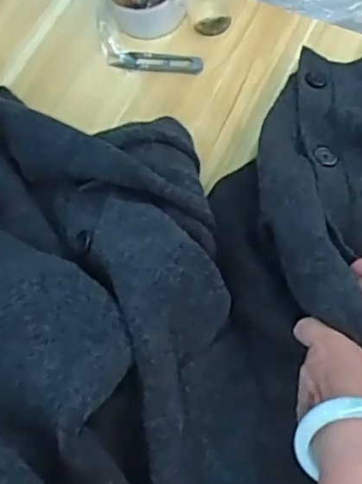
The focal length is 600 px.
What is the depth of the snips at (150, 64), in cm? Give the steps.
Edge pixels: (108, 59), (203, 65)
Real size ≈ 10.5 cm
Apparent size = √((203 − 108)² + (65 − 59)²) = 95 px
Distance = focal length × real size / apparent size = 600 × 10.5 / 95 = 66.3 cm
